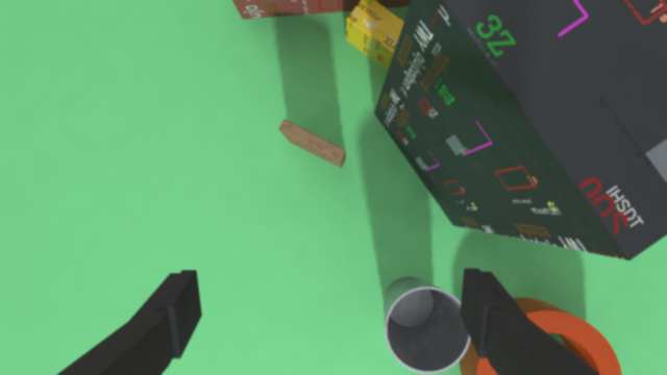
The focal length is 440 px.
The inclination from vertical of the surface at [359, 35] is 0 deg.
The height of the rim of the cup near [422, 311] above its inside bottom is 0.084 meters.
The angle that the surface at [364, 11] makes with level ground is 0 deg.
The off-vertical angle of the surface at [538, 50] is 90 deg.
